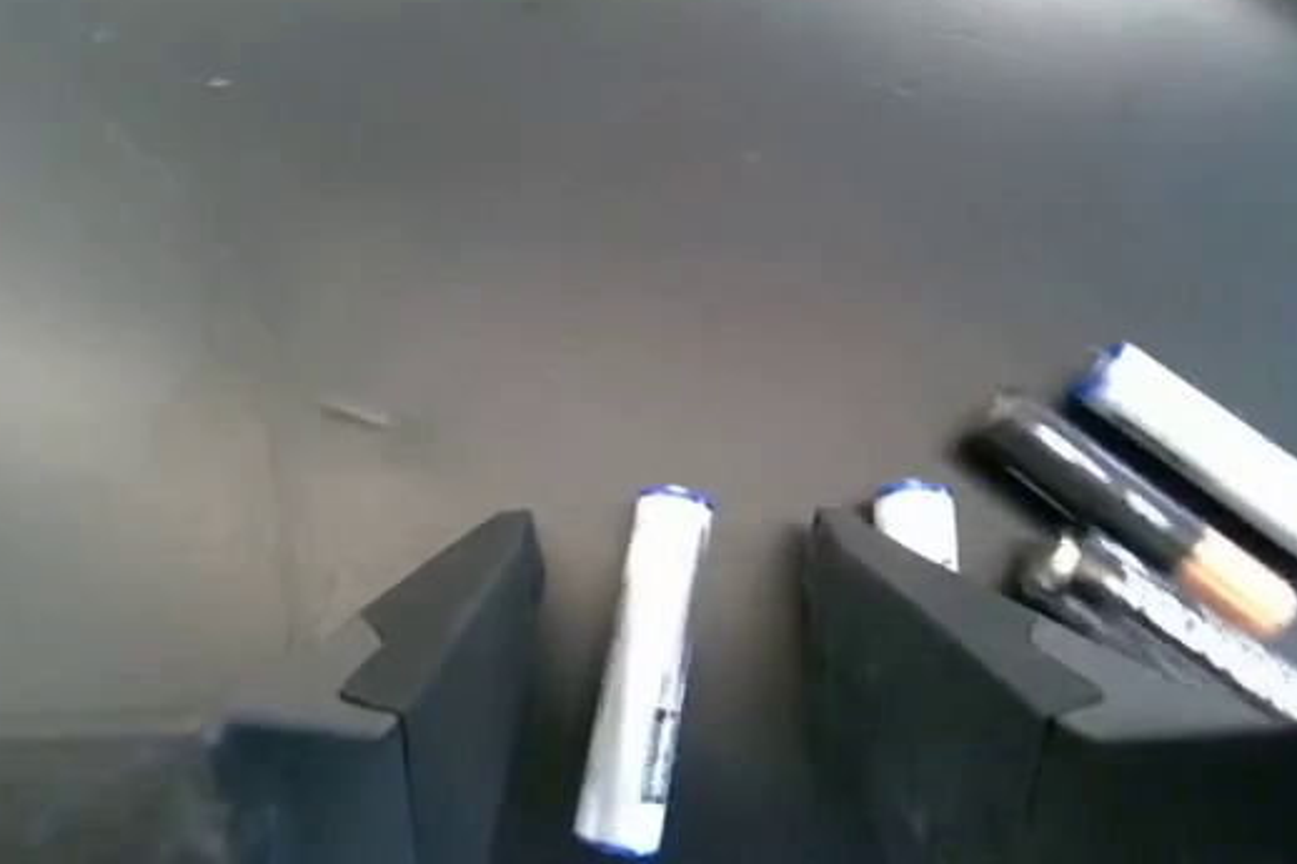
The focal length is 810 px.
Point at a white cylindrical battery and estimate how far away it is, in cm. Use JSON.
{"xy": [647, 669], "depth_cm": 10.4}
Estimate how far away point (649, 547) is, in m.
0.108
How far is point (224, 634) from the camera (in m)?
0.114
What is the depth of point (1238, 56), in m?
0.151
